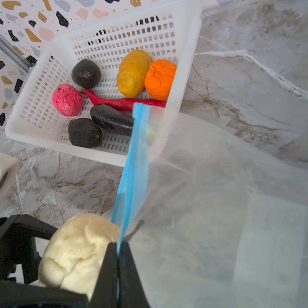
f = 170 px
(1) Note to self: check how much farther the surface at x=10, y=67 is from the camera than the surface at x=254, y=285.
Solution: The range offset of the surface at x=10, y=67 beyond the surface at x=254, y=285 is 0.352 metres.
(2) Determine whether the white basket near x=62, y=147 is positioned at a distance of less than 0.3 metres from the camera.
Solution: Yes
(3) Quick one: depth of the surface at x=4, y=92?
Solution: Measured from the camera, the surface at x=4, y=92 is 0.555 metres away.
